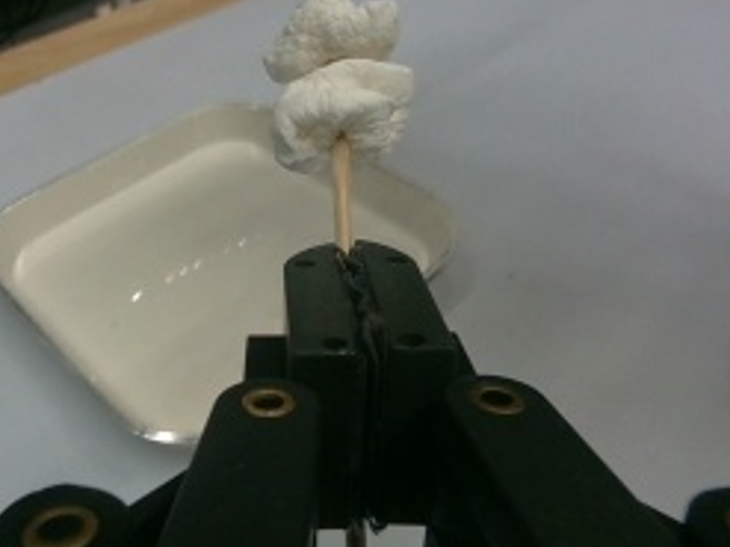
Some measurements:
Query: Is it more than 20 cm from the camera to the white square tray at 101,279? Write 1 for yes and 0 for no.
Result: 1
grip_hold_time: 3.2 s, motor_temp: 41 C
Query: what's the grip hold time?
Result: 3.2 s
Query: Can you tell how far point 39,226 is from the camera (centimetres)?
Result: 26.4
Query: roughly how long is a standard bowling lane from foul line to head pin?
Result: It's 60 feet, or about 18.3 metres.
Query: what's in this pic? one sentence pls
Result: A black gripper is holding a wooden stick with two white, crumpled lumps on it, with an off-white tray behind.
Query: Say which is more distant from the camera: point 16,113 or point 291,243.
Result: point 16,113
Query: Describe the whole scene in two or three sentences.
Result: A black gripper with brass-coloured rings at its joints is closed on a thin wooden stick that has two soft-looking white lumps on it. Behind it, a shallow off-white tray with rounded corners sits on a pale surface. A strip of light wood and something dark show in the top left corner.
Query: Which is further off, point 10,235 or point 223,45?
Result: point 223,45
